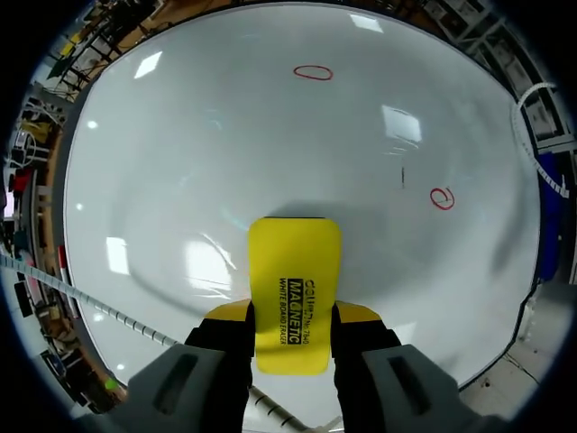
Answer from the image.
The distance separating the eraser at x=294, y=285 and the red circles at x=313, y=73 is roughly 15.5cm.
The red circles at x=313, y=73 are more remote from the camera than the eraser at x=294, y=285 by 2.9cm.
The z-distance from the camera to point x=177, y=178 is 12.4cm.
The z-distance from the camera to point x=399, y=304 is 12.5cm.
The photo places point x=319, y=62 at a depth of 11.9cm.
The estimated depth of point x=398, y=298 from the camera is 12.5cm.
